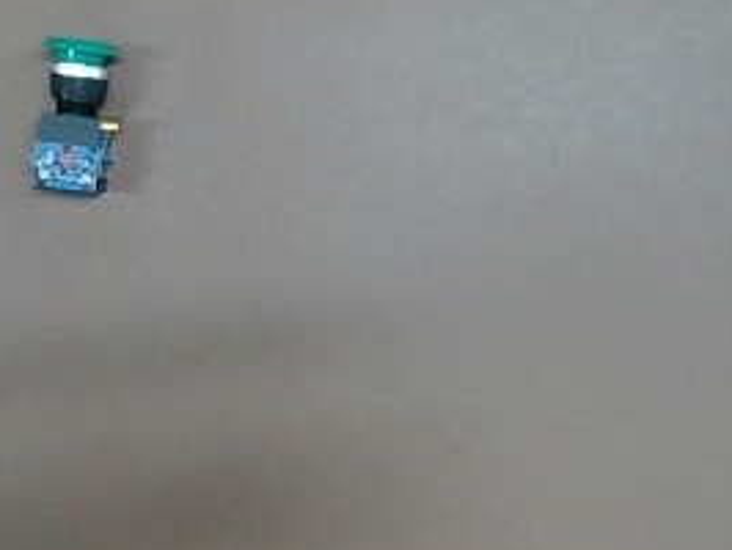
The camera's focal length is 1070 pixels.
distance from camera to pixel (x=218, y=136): 578 mm
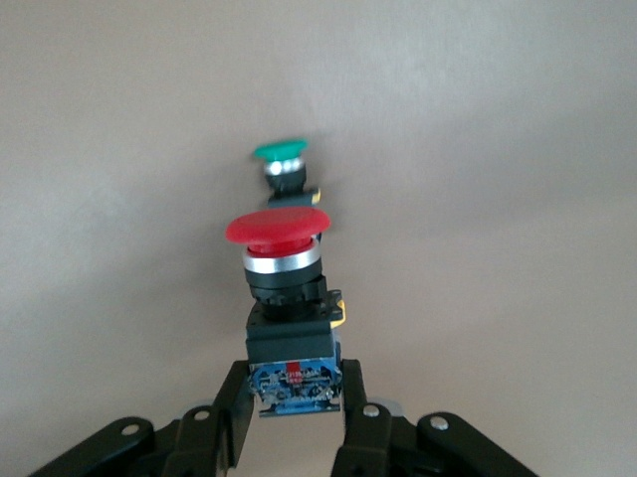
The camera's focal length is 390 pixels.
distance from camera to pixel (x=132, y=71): 275 mm
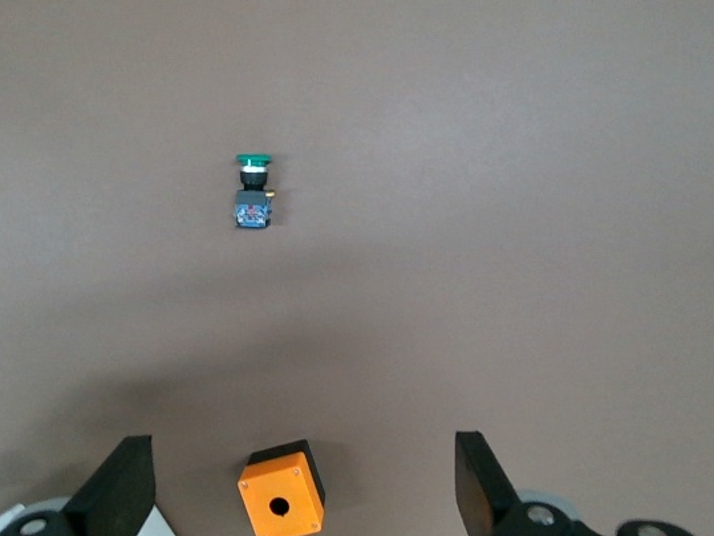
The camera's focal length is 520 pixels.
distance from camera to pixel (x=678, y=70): 539 mm
